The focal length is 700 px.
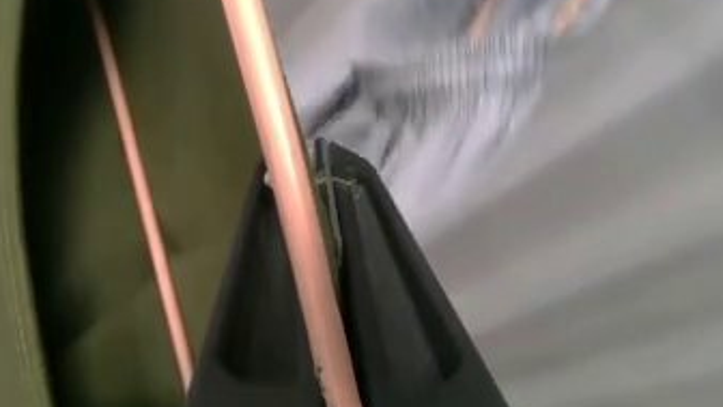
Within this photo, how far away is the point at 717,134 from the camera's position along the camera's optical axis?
1.019 m

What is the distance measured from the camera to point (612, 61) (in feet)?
3.582

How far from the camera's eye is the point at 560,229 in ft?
4.014

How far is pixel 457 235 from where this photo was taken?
4.534 ft

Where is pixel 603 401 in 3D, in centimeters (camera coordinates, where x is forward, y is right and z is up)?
(124.9, 39.8, -33.0)

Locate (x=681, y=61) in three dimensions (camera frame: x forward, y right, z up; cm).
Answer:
(102.8, 43.4, 19.8)

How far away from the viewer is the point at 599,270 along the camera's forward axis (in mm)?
1183

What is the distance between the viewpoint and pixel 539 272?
1.269 m

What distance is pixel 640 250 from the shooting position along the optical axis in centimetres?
112.8

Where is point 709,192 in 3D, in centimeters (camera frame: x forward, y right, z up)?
(104.2, 47.3, 1.7)

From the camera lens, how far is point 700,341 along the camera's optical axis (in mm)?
1107

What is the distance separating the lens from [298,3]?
1.506 m
